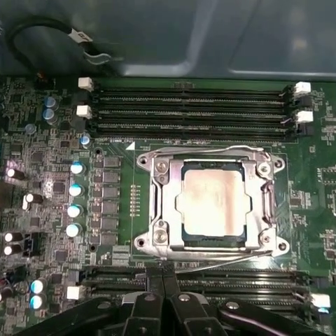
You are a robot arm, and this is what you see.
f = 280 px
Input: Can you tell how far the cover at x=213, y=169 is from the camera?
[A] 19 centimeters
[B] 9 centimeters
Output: A
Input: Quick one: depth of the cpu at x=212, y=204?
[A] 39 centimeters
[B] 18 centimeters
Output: B
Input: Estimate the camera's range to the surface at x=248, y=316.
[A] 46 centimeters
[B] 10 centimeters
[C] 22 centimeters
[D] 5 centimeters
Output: B
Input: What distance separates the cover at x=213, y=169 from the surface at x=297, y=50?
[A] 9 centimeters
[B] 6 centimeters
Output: A
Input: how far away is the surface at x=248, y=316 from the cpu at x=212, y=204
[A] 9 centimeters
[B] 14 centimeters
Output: A
